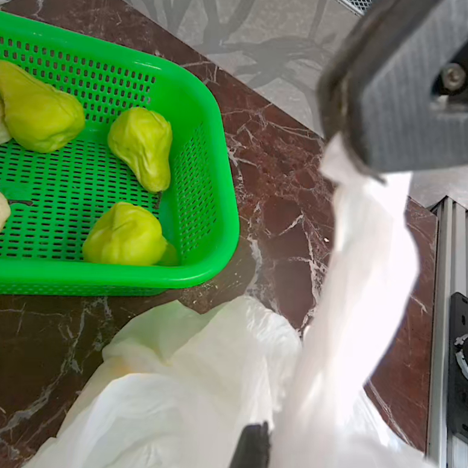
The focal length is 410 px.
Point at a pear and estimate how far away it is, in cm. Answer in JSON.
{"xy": [44, 115], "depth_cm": 38.8}
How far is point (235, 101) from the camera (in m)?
0.649
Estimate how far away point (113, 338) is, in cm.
33.5
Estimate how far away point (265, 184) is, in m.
0.570
